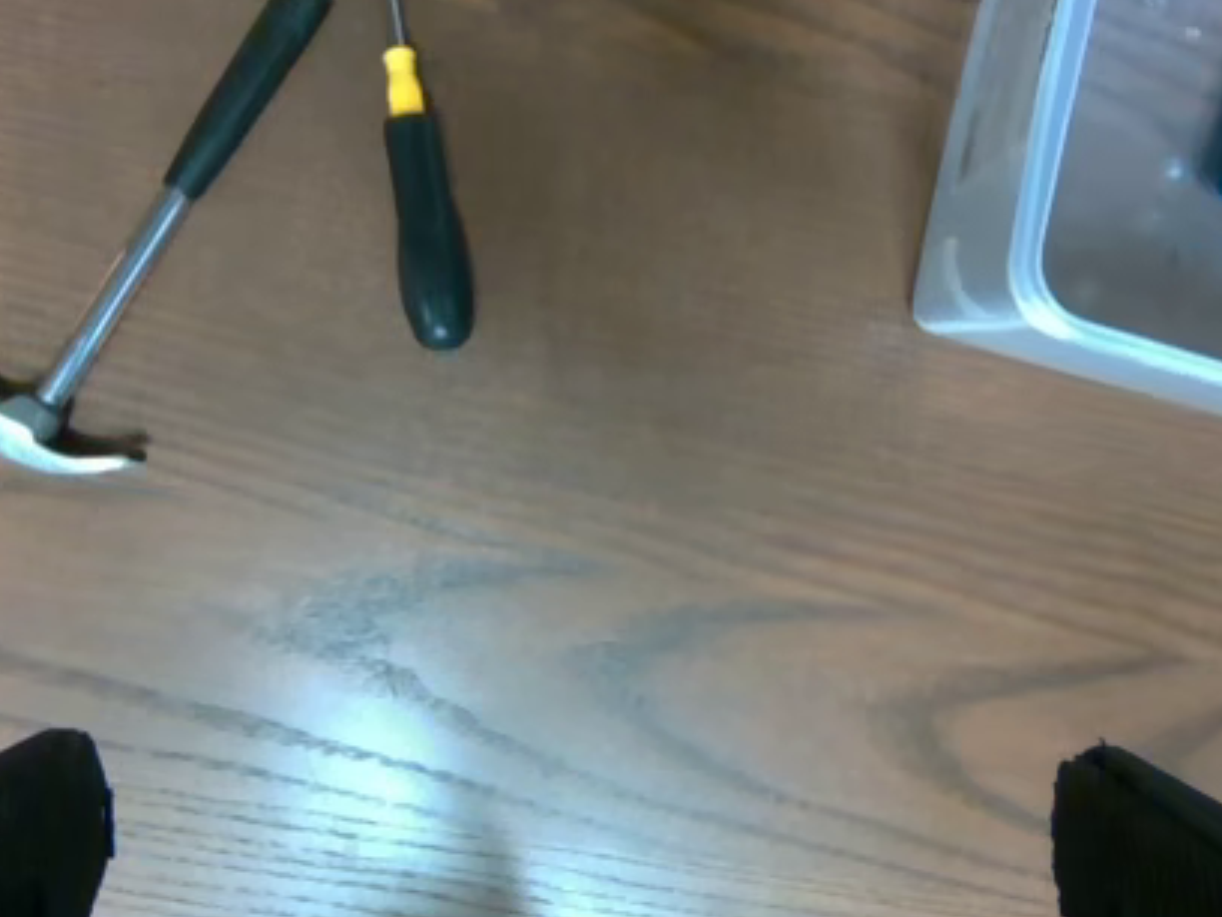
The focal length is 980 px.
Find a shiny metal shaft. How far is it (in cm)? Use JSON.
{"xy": [154, 235], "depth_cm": 31.9}
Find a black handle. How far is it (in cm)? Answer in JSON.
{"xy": [283, 31], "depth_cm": 31.7}
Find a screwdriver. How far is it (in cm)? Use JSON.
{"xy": [435, 253], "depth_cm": 31.6}
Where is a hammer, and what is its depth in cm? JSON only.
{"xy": [22, 412], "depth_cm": 30.8}
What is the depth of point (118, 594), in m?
0.322
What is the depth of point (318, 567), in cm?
32.7
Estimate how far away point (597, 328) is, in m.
0.334
